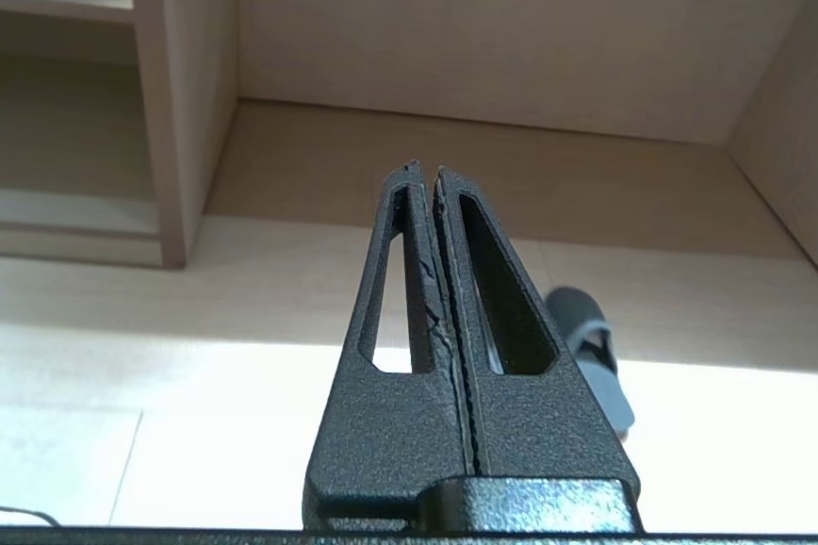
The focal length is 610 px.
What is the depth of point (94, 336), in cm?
85.4
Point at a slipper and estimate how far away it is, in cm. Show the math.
Pixel: (574, 310)
Edges: (561, 286), (633, 419)
Size in pixels = √((633 - 561)² + (419 - 286)²) = 151 px
Physical size ≈ 22.9 cm
Depth = focal length × physical size / size in pixels = 610 × 22.9 / 151 = 92.5 cm
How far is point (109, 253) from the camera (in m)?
0.941
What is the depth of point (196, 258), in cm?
98.8
